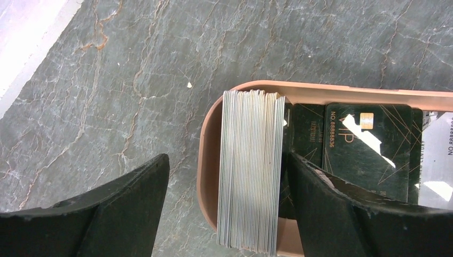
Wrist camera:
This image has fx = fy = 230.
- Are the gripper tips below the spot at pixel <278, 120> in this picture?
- yes
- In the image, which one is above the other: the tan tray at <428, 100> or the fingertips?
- the tan tray at <428, 100>
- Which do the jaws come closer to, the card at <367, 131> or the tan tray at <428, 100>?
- the card
